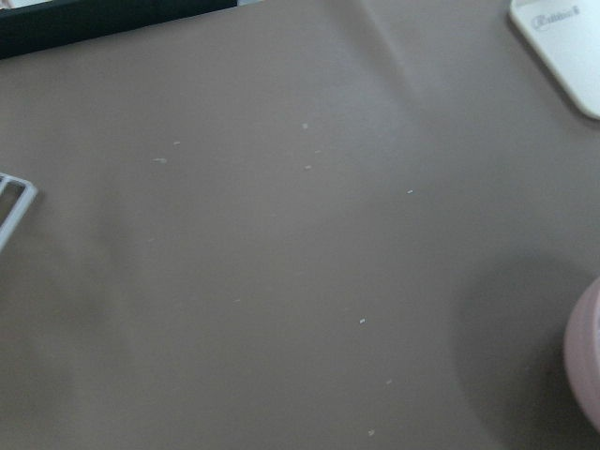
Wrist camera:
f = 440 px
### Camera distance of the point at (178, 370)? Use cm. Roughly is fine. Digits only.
39

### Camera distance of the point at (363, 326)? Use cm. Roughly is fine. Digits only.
43

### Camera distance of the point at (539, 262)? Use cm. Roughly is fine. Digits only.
47

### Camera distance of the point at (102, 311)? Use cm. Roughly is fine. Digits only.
41

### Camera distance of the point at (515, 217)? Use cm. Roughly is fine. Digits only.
49

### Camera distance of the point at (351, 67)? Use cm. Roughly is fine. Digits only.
55

